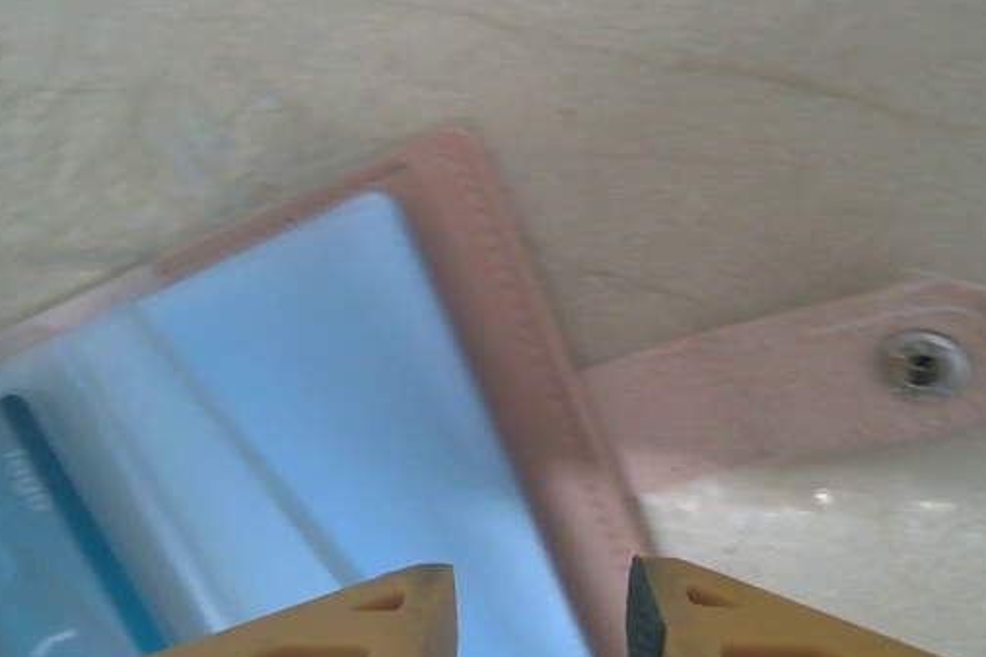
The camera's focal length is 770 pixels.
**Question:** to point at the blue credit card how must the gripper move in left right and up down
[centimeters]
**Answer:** left by 9.8 cm; down by 4.3 cm

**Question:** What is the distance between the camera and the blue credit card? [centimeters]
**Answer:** 14.5 cm

